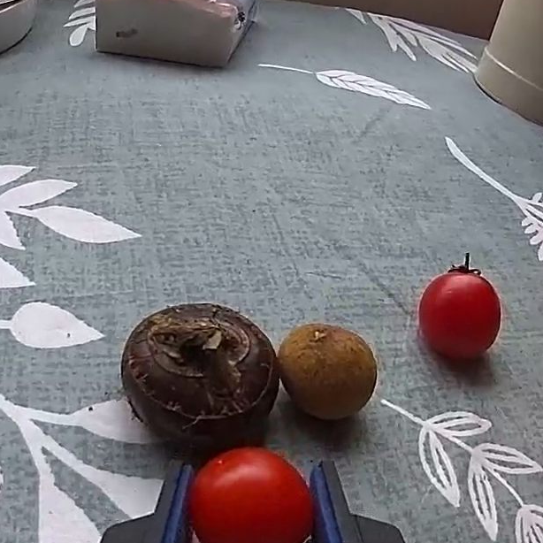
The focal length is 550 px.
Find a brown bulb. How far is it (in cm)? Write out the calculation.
Pixel: (201, 373)
Edge pixels: (129, 403), (276, 353)
Span in pixels = √((276 − 129)² + (403 − 353)²) = 155 px
Physical span ≈ 4.0 cm
Distance = focal length × physical span / span in pixels = 550 × 4.0 / 155 = 14.2 cm
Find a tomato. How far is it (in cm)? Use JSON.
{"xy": [251, 509], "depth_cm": 10.8}
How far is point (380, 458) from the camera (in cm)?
14.7
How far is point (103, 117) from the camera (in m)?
0.246
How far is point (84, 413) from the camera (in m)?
0.144
